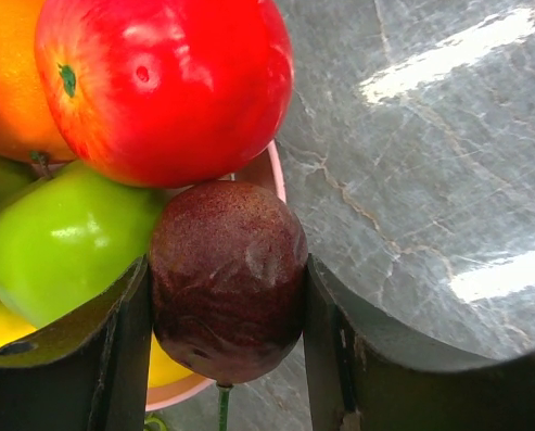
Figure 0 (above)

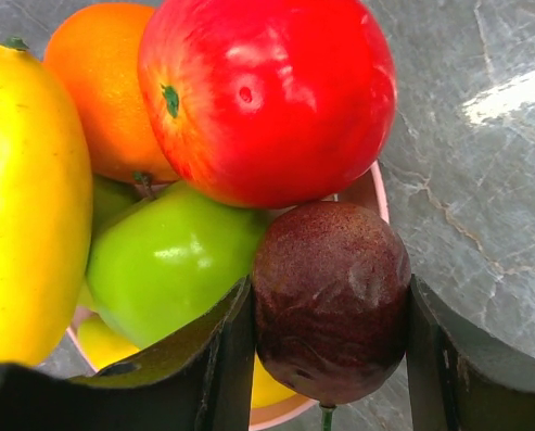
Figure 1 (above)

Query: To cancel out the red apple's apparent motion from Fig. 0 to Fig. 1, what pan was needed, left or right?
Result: right
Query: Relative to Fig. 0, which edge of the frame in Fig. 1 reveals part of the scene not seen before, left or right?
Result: left
